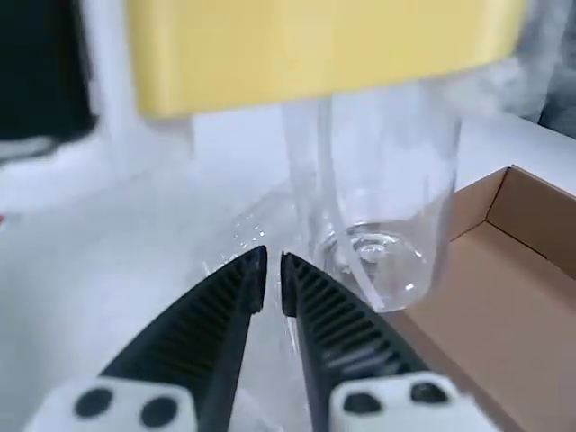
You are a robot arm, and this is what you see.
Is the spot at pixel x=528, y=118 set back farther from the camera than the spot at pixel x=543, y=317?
yep
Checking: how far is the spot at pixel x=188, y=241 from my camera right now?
approximately 33.3 centimeters
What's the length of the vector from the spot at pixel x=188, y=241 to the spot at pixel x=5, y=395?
approximately 15.3 centimeters
